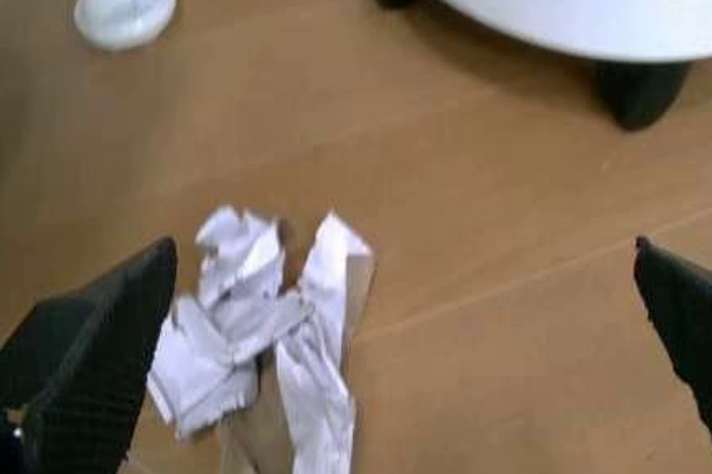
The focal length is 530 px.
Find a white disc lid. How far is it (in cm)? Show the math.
Pixel: (126, 4)
Opposite edges: (74, 6), (175, 6)
Apparent size = 175 − 74 = 101 px
Physical size ≈ 10.0 cm
Depth = focal length × physical size / apparent size = 530 × 10.0 / 101 = 52.5 cm
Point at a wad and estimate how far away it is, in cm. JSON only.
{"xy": [262, 343], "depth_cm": 29.6}
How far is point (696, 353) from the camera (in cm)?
10.1
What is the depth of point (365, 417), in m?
0.324
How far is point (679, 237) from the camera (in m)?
0.379
